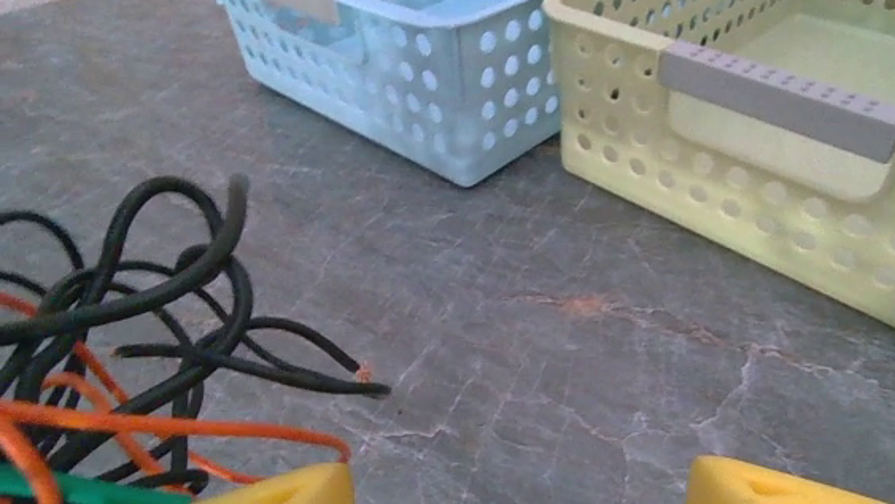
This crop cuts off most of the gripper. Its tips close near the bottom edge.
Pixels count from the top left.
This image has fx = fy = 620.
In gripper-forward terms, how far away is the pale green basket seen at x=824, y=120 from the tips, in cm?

11.6 cm

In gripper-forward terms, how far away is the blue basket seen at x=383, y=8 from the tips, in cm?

19.0 cm

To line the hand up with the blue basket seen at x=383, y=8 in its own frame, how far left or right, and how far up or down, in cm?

5.2 cm to the left / 5.3 cm up

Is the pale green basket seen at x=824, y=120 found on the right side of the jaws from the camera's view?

yes

